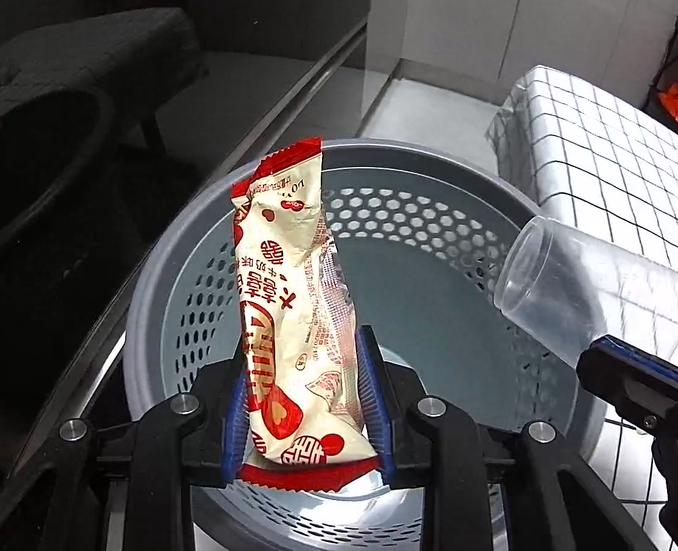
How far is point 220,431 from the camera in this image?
7.4cm

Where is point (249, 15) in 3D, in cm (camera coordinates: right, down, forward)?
(-7.9, -23.9, 27.5)

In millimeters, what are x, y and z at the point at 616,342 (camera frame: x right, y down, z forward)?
(102, 27, 108)

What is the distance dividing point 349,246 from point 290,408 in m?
0.230

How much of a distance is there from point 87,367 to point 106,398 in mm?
39

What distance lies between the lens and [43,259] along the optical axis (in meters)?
0.173

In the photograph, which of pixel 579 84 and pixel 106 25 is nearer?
pixel 106 25

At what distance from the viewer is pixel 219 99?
0.293 meters

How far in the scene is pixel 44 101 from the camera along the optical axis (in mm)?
135

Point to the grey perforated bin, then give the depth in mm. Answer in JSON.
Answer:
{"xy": [460, 224], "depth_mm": 268}

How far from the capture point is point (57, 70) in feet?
0.437

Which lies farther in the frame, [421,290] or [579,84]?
[579,84]

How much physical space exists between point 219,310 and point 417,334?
7.63 inches

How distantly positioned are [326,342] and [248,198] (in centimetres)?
5.3

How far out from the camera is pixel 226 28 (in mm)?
254

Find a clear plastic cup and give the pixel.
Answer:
[587, 291]

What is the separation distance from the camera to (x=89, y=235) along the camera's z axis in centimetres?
20.6

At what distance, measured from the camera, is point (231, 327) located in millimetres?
269

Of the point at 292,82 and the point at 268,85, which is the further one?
the point at 292,82
